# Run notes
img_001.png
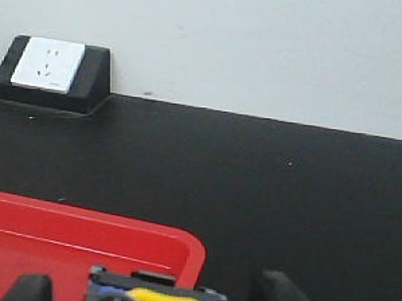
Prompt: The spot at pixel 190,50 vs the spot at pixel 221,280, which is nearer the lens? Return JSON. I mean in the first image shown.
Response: {"result": "spot at pixel 221,280"}

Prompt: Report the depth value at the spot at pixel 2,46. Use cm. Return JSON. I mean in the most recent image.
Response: {"result_cm": 98.9}

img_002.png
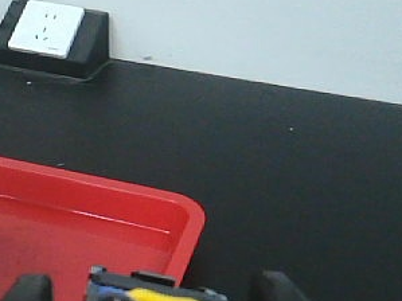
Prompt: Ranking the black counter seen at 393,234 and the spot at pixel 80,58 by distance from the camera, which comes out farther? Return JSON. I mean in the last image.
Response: {"result": "spot at pixel 80,58"}

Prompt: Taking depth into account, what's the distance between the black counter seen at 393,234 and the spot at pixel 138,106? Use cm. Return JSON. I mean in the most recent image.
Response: {"result_cm": 34.6}

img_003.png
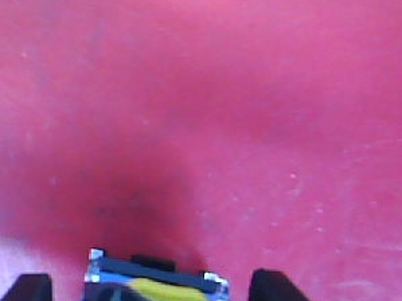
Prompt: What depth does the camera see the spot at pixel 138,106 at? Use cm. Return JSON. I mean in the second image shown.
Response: {"result_cm": 82.9}

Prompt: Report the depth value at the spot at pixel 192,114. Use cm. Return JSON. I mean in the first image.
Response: {"result_cm": 92.5}

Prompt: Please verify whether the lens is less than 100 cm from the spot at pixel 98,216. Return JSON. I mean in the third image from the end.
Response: {"result": true}

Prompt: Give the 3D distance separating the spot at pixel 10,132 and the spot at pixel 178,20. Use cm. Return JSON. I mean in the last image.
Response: {"result_cm": 4.7}

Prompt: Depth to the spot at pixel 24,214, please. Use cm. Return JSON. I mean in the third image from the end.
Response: {"result_cm": 62.3}

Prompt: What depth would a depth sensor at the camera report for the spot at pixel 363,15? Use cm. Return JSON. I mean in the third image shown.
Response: {"result_cm": 16.0}

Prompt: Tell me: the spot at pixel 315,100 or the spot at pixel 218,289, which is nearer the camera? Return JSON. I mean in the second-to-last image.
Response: {"result": "spot at pixel 218,289"}

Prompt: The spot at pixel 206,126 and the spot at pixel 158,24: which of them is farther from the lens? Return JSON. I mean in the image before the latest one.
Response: {"result": "spot at pixel 158,24"}

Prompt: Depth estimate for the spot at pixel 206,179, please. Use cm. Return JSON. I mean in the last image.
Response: {"result_cm": 15.7}

